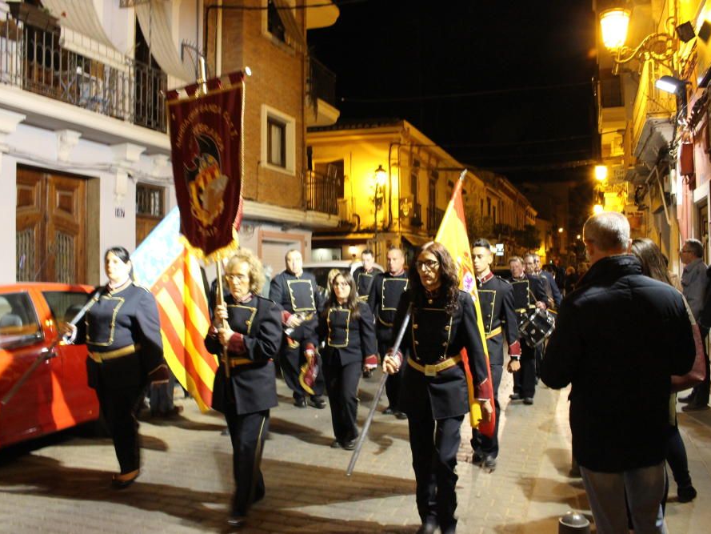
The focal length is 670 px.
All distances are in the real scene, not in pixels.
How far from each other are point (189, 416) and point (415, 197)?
24.2 m

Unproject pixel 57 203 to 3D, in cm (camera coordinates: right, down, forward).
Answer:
(-526, -112, 1176)

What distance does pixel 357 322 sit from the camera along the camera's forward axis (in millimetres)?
7473

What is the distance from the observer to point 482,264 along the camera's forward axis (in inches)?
273

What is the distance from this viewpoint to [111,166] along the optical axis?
12434 millimetres

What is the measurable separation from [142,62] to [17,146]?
14.0 feet

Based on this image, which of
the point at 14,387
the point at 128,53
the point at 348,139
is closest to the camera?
the point at 14,387

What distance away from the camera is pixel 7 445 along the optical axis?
605 centimetres

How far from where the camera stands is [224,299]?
567 centimetres

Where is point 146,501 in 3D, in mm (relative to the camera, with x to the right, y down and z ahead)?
(-1689, 1896, 5390)

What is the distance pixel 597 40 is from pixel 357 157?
1115 cm

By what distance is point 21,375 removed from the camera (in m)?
6.23

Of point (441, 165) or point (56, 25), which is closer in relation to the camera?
point (56, 25)

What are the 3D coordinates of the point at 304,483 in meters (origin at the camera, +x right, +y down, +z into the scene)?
(-0.45, 1.91, 5.90)

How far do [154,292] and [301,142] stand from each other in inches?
513

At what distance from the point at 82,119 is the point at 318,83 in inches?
463

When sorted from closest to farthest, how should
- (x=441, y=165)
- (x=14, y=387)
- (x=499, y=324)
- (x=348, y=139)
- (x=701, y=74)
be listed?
(x=14, y=387) → (x=499, y=324) → (x=701, y=74) → (x=348, y=139) → (x=441, y=165)

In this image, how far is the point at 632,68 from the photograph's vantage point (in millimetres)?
20308

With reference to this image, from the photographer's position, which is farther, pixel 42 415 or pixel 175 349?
pixel 175 349

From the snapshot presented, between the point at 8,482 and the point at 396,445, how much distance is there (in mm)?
3721

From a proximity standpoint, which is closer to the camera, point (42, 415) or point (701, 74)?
point (42, 415)

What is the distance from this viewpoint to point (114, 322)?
5751mm

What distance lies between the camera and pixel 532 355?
30.2 feet
